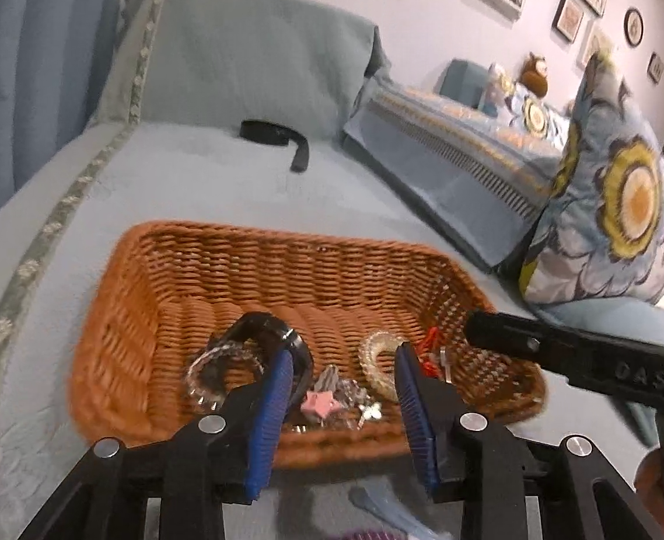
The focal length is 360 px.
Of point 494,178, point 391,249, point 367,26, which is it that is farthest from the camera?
point 367,26

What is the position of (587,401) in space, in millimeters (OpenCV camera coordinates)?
(289, 152, 313)

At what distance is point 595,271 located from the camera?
406mm

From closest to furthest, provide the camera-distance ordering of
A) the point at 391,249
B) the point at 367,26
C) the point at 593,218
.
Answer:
the point at 391,249
the point at 593,218
the point at 367,26

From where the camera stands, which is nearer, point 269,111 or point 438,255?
point 438,255

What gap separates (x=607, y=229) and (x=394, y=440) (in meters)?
0.43

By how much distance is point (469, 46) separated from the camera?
47.69 inches

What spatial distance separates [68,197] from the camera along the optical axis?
0.39 metres

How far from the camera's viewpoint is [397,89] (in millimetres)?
960

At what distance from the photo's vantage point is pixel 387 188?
30.62 inches

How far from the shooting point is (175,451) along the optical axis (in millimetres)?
68

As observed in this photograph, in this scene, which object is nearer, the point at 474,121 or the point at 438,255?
the point at 438,255

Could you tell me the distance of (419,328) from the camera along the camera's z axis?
0.32 meters

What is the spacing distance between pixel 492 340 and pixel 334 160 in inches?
30.04

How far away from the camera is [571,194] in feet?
1.31

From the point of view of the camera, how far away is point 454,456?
0.07m

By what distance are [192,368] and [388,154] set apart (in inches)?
30.86

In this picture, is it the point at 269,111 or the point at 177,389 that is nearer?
the point at 177,389

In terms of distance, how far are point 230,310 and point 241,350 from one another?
73 mm

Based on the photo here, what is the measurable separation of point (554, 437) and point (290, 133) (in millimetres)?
913

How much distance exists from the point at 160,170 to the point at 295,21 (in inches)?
26.89

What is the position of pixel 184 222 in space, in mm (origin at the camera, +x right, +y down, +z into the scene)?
(-117, -38, 266)

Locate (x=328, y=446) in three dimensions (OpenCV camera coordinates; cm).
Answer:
(-0.2, 7.9, 14.8)
